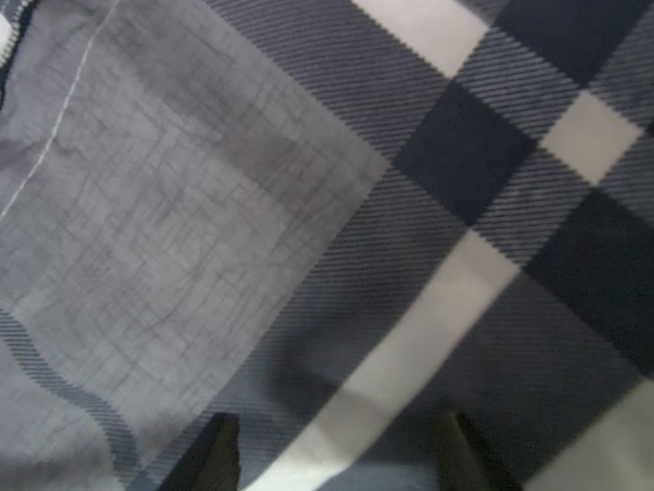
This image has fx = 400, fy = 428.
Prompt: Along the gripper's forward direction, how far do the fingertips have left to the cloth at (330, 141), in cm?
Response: 2.8

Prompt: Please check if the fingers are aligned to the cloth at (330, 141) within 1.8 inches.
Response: No.

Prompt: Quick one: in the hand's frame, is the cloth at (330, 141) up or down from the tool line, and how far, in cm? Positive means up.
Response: 5.8

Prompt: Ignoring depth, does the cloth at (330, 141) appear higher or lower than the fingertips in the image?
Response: Higher.

